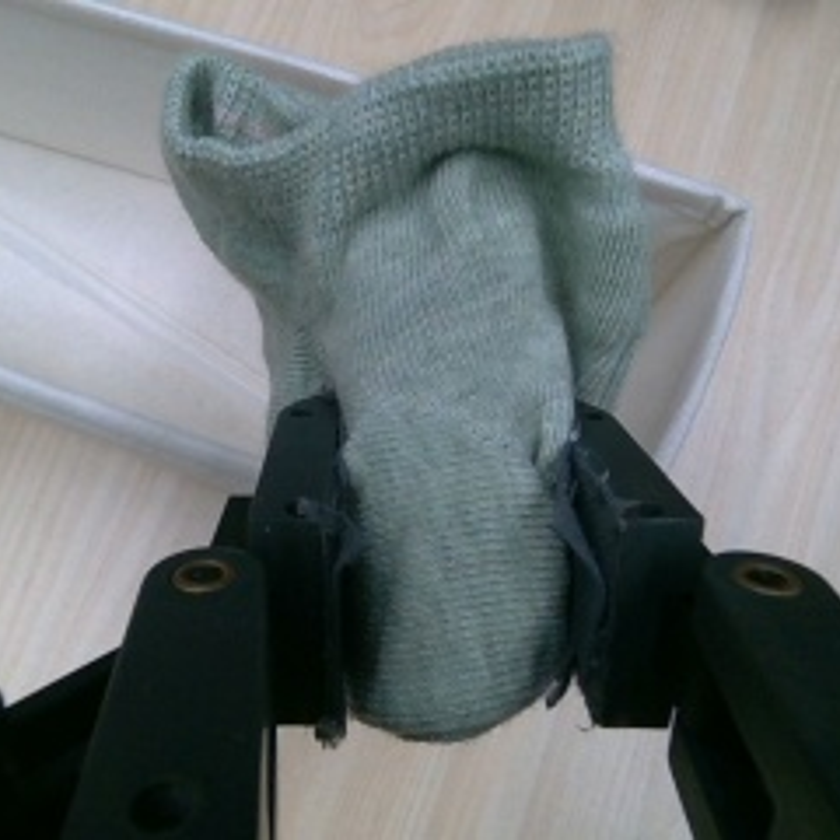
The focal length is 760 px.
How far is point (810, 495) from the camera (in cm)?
26.2
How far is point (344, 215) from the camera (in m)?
0.097
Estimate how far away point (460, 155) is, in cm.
9.5
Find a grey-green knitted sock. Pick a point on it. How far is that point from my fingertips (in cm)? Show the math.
Where the fingertips would meet: at (439, 470), depth ≈ 11.4 cm
Grey-green knitted sock: at (456, 351), depth ≈ 9.4 cm
Ahead = object depth - fingertip depth = 9.4 - 11.4 = -2.0 cm
Right of the fingertips ≈ 0.1 cm
Down from the fingertips ≈ -1.6 cm
Total distance = √(ahead² + right² + down²) = √((-2.0)² + 0.1² + (-1.6)²) = 2.6 cm
